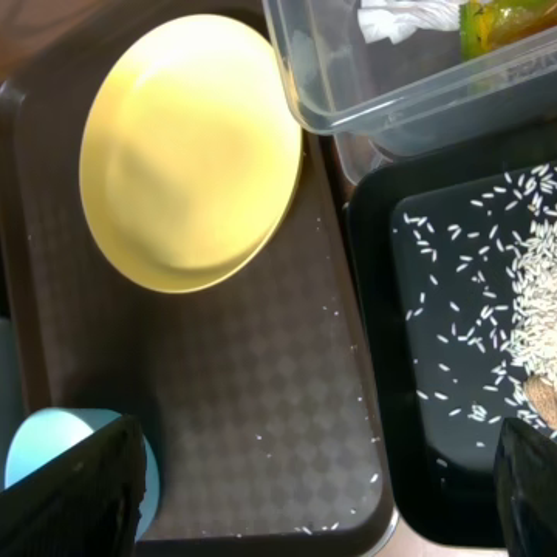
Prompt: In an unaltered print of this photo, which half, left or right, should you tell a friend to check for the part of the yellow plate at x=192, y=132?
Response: left

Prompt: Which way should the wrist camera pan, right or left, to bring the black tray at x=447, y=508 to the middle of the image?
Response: right

